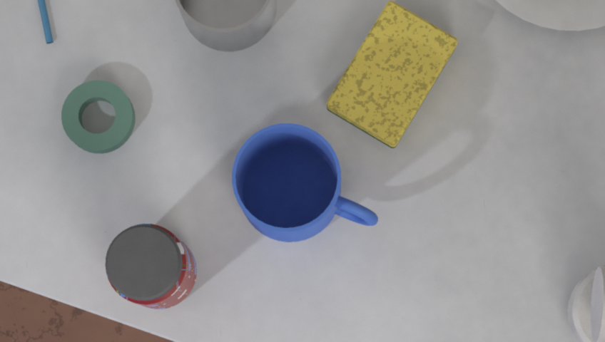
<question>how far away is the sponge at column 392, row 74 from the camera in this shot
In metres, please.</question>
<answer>1.35 m</answer>
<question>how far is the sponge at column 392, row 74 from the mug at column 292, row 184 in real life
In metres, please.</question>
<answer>0.13 m</answer>
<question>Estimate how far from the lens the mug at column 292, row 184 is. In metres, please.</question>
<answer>1.37 m</answer>
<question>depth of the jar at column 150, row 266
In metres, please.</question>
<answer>1.24 m</answer>
